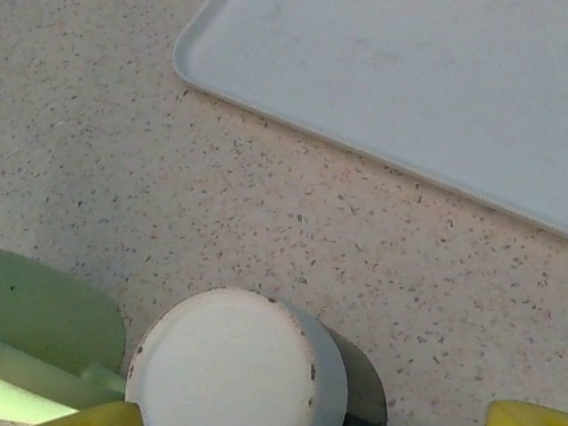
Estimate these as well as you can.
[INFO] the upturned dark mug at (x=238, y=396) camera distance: 16 cm
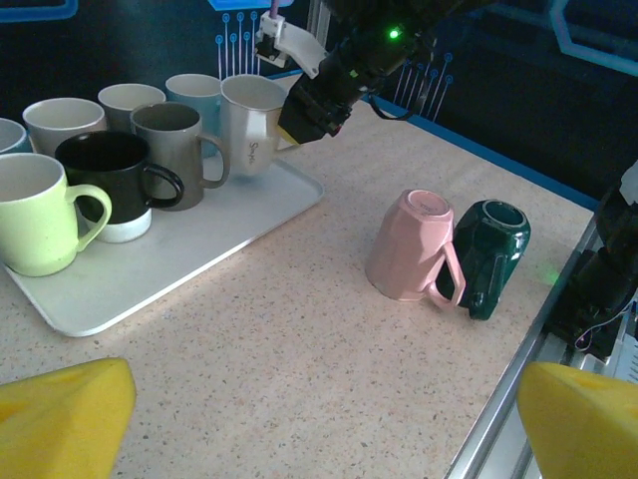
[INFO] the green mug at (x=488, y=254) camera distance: 41 cm
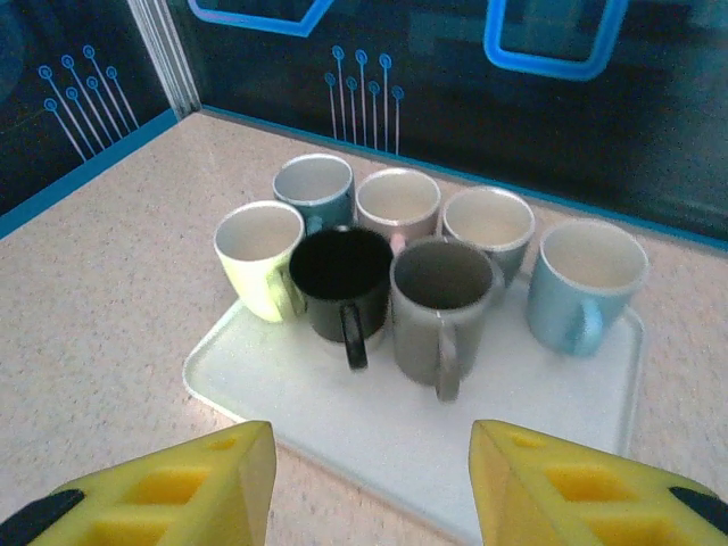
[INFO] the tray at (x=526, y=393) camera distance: 39 cm
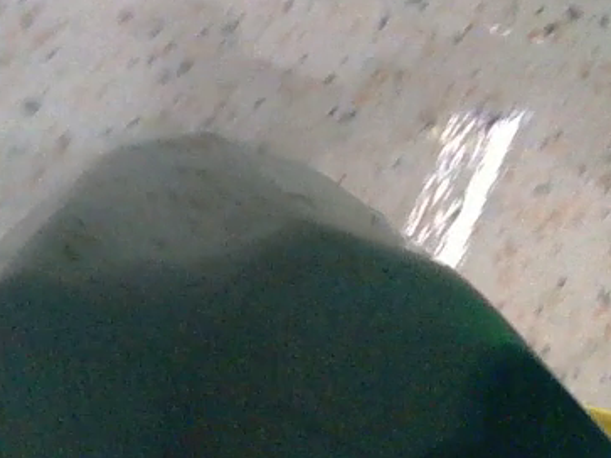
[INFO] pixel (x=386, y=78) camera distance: 14 cm
